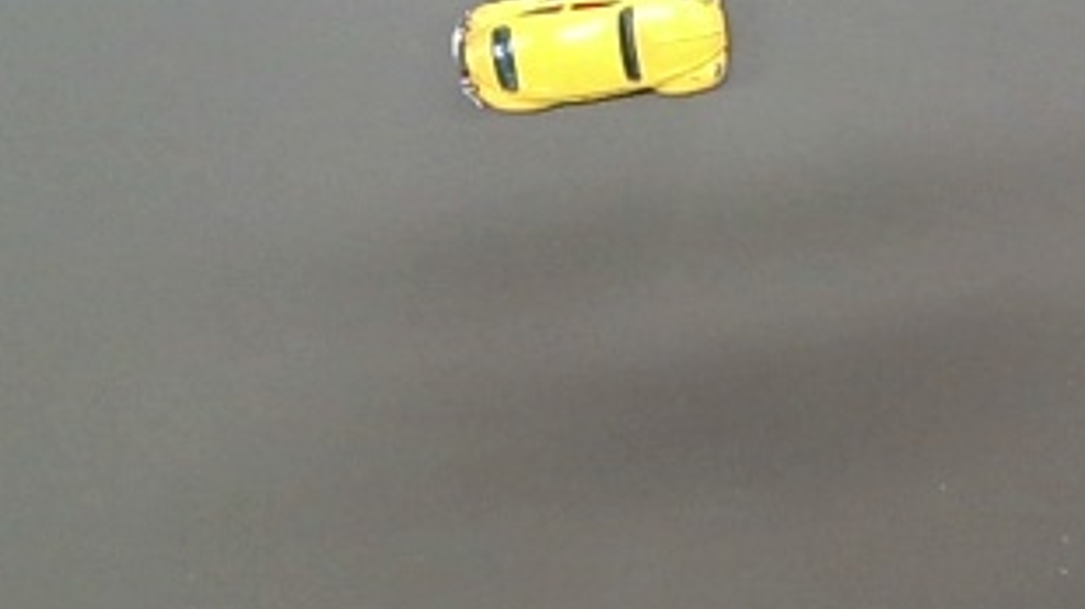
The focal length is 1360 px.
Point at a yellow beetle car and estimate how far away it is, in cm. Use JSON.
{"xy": [540, 50], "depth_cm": 53.3}
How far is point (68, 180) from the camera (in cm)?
57.1
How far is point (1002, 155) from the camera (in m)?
0.572
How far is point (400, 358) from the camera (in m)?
0.587
